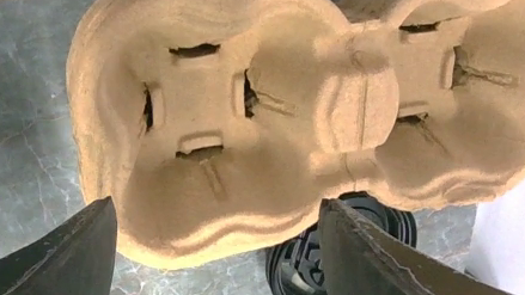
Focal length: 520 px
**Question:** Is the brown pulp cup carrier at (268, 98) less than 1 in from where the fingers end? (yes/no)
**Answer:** no

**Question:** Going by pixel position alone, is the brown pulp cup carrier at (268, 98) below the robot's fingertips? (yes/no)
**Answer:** no

